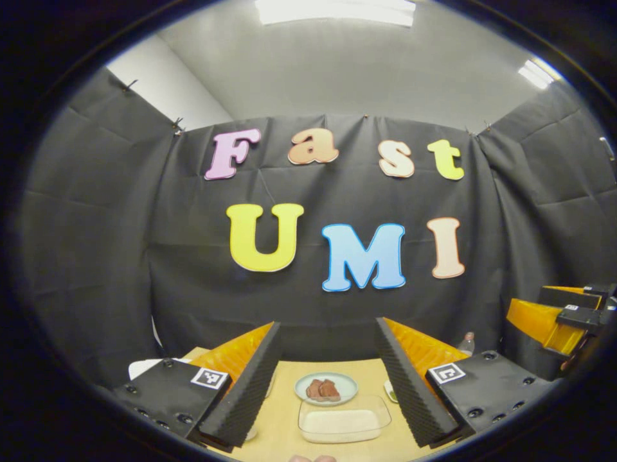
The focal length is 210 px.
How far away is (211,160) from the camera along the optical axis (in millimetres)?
1018

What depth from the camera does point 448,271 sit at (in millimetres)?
724

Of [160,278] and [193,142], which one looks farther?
[193,142]

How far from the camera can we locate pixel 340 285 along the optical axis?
33.00 inches

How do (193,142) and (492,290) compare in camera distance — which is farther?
(193,142)

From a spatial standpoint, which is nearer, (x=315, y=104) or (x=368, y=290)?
(x=368, y=290)

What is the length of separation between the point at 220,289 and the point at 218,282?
0.04m

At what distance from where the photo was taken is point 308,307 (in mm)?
839

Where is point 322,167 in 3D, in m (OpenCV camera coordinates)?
(0.066, -0.349, 0.941)

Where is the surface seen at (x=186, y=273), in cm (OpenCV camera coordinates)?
(-61.1, 23.3, 87.7)

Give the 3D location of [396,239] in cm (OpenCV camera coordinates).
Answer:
(38.5, 3.9, 83.7)

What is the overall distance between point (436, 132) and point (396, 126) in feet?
0.80

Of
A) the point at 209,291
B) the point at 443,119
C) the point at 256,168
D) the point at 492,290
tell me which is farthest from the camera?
the point at 443,119

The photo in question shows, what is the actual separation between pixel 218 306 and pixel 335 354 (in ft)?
2.01

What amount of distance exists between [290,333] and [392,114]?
286.6cm

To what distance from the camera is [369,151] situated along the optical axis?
92.7 cm

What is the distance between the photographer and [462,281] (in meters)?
0.68

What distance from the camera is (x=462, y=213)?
746mm

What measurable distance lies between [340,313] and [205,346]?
2.413ft

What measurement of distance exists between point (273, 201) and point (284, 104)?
2.27 m

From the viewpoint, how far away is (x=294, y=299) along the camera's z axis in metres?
0.85

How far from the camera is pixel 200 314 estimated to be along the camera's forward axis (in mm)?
841

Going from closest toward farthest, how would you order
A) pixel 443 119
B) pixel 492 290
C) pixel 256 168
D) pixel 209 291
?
1. pixel 492 290
2. pixel 209 291
3. pixel 256 168
4. pixel 443 119
